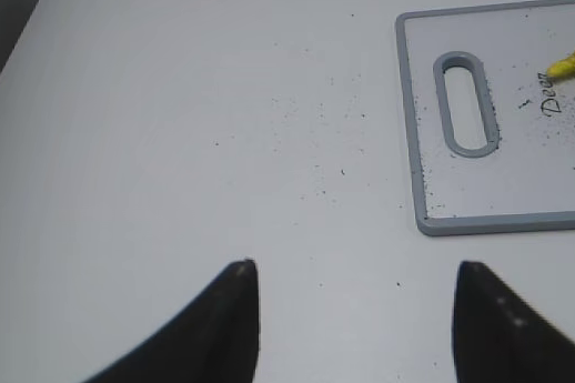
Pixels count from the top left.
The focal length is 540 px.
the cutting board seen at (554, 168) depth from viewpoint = 0.385 m
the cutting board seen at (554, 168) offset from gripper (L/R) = right 0.143 m
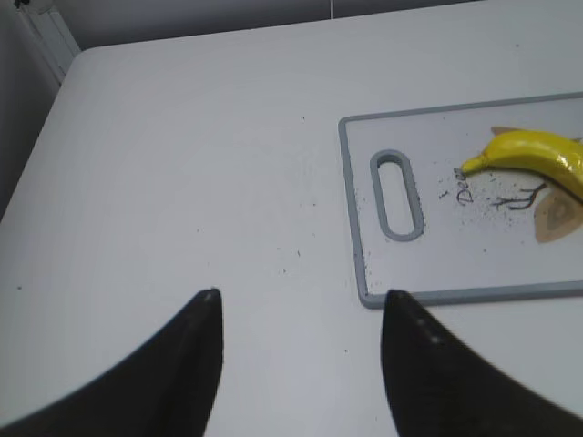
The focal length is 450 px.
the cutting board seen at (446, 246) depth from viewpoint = 0.400 m
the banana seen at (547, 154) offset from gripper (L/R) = right 0.228 m
